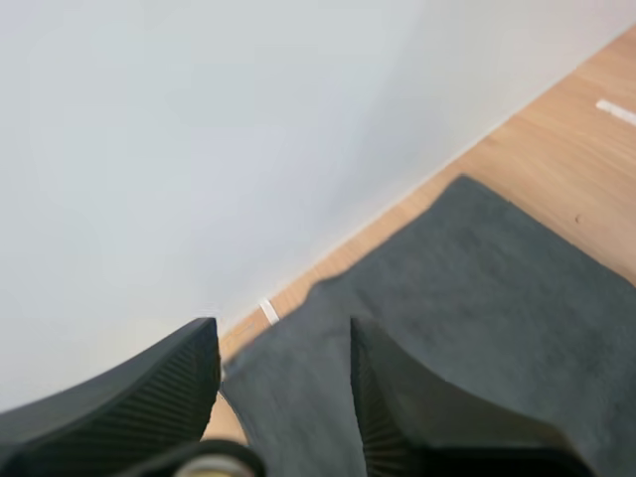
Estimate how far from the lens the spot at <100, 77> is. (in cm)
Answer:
22.9 cm
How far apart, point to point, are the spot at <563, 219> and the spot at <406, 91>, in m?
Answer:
0.196 m
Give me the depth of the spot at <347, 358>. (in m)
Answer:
0.372 m
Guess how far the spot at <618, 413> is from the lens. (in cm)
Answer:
28.8 cm
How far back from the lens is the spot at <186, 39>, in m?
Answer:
0.239 m
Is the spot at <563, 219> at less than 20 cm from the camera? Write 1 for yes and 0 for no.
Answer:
0
